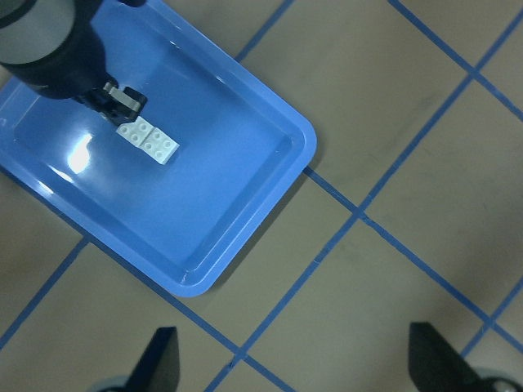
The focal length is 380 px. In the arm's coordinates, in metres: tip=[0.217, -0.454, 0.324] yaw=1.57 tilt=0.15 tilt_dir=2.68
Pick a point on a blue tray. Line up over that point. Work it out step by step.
Blue tray: at (178, 218)
Spot straight below the gripper: (256, 247)
Offset right in the picture ~ -0.099 m
Offset up in the picture ~ 0.040 m
Picture right, in the arm's axes = (cos(yaw), sin(yaw)) = (cos(1.57), sin(1.57)) = (0.001, 1.000)
Picture up, in the arm's axes = (-sin(yaw), cos(yaw)) = (-1.000, 0.001)
Move = offset right * picture right + offset up * picture up = -0.099 * (0.001, 1.000) + 0.040 * (-1.000, 0.001) = (-0.040, -0.099) m
Goal = tip + move = (0.217, -0.454) + (-0.040, -0.099) = (0.177, -0.553) m
Length of the move = sqrt((-0.040)**2 + (-0.099)**2) = 0.107 m
Lined up before moving (within 0.02 m)? 0.107 >= 0.02, so no
